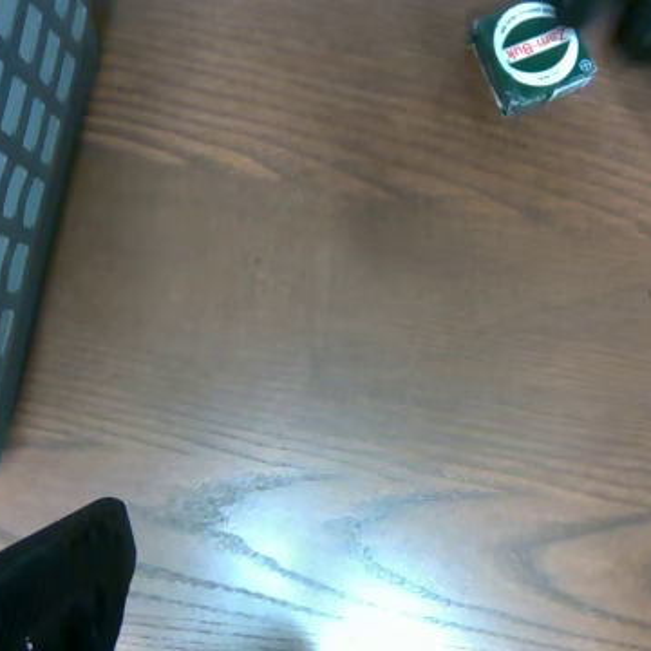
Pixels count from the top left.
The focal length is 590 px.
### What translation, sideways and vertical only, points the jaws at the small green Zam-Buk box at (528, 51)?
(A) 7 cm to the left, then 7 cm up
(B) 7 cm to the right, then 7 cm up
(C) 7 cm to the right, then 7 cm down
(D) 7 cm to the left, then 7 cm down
(B) 7 cm to the right, then 7 cm up

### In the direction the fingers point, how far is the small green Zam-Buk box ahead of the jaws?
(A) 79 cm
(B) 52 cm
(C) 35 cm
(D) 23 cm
(C) 35 cm

